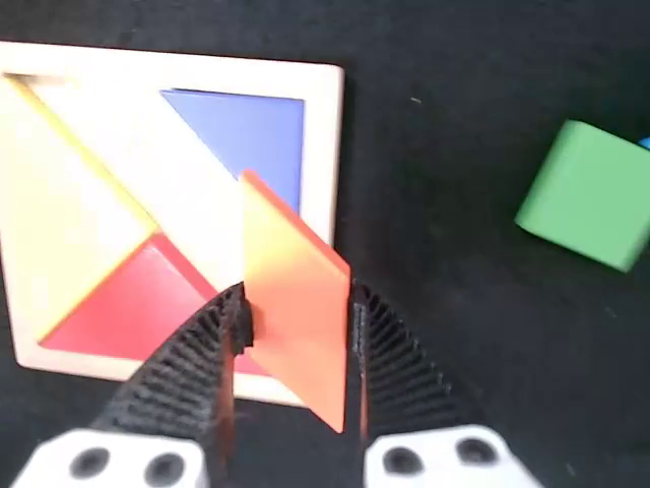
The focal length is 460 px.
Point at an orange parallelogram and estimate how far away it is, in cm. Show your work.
Location: (293, 295)
Edges: (250, 302), (348, 299)
Size in pixels = √((348 − 250)² + (302 − 299)²) = 98 px
True size ≈ 2.8 cm
Depth = focal length × true size ÷ size in pixels = 460 × 2.8 ÷ 98 = 13.1 cm
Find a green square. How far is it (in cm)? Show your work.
Location: (589, 194)
Edges: (572, 250), (620, 138)
Size in pixels = √((620 − 572)² + (250 − 138)²) = 122 px
True size ≈ 3.6 cm
Depth = focal length × true size ÷ size in pixels = 460 × 3.6 ÷ 122 = 13.6 cm
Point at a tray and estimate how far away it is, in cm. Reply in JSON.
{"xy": [324, 154], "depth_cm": 14.9}
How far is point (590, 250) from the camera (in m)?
0.15
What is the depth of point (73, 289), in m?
0.17
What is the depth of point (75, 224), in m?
0.17
